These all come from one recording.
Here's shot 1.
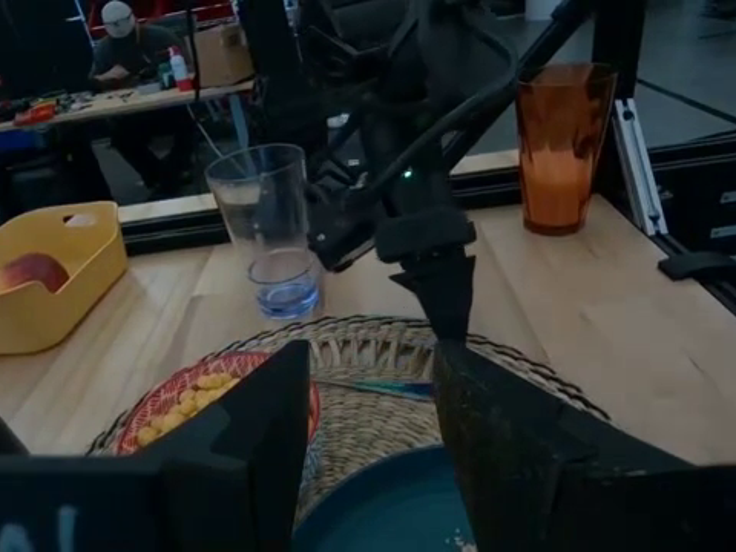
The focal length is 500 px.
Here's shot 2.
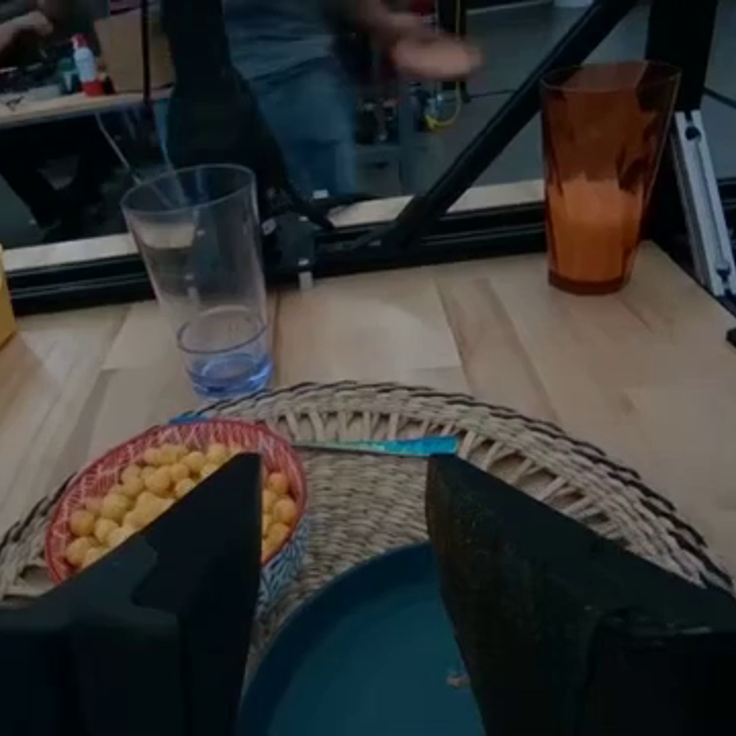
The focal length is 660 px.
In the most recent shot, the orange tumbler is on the right.
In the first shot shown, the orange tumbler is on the right.
